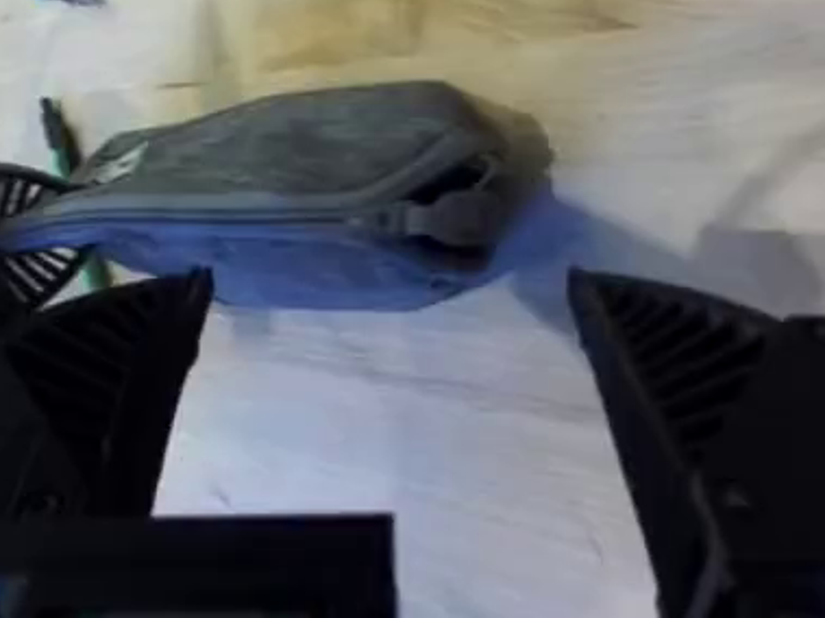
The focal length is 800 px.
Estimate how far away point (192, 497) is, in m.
0.423
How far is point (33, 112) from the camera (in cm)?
49.1
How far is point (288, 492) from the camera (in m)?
0.378
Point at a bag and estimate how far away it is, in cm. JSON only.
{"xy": [288, 192], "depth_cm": 25.6}
